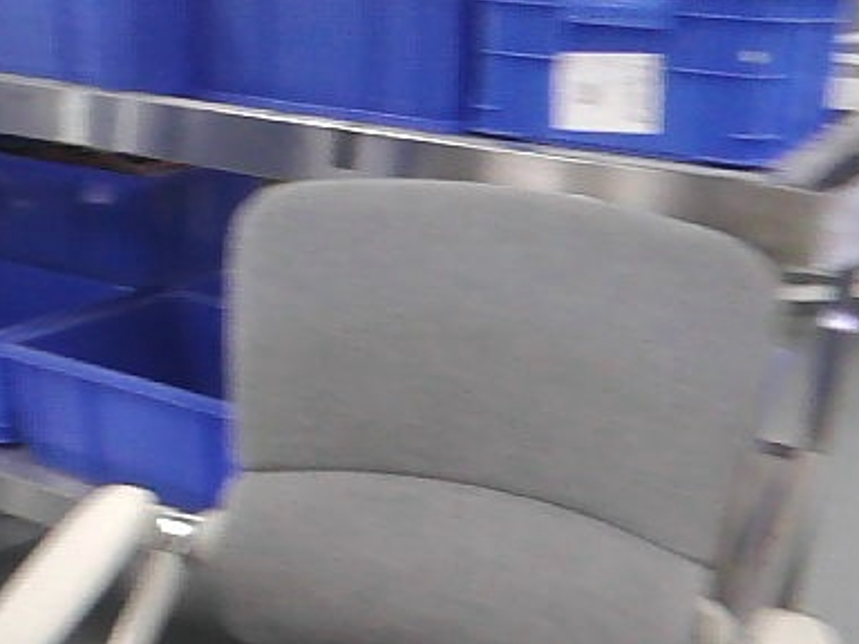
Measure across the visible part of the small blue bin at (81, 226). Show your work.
Real span ≈ 17.4 cm
Endpoints: (74, 270), (91, 167)
Span in the image = sqrt((91 - 74)^2 + (270 - 167)^2) = 104 px
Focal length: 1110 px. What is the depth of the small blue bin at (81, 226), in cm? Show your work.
Depth = focal length * real span / span in the image = 1110 * 17.4 / 104 = 185.7 cm
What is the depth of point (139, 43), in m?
1.195
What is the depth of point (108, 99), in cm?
111.5
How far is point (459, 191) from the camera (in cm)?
87.8
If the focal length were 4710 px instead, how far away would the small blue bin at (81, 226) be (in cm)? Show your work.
Depth = focal length * real span / span in the image = 4710 * 17.4 / 104 = 788.0 cm
